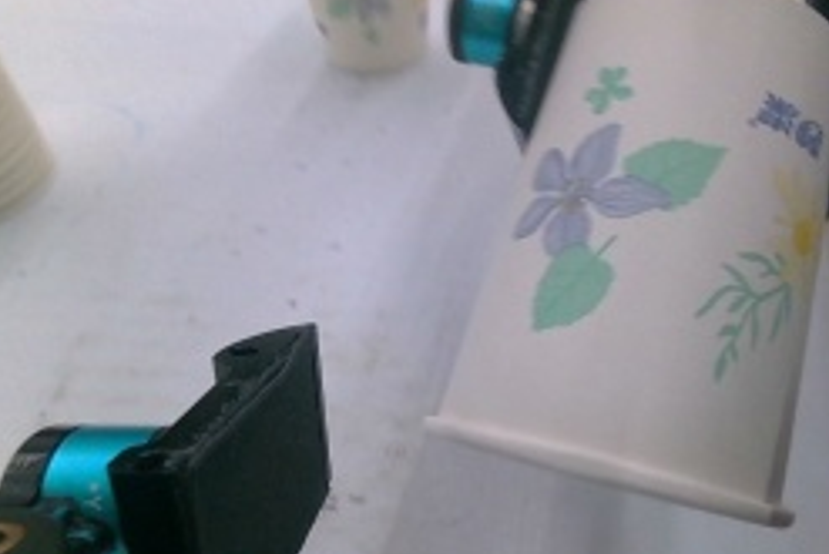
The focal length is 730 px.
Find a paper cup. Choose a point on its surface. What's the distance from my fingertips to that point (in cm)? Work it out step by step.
Where the fingertips would meet: pixel (586, 409), depth ≈ 11.4 cm
Paper cup: pixel (625, 381), depth ≈ 10.6 cm
Ahead = object depth - fingertip depth = 10.6 - 11.4 = -0.8 cm
Right of the fingertips ≈ 0.5 cm
Down from the fingertips ≈ -0.5 cm
Total distance = √(ahead² + right² + down²) = √((-0.8)² + 0.5² + (-0.5)²) = 1.1 cm
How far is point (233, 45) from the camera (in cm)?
38.0
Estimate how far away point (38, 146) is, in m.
0.303
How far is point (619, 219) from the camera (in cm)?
11.3
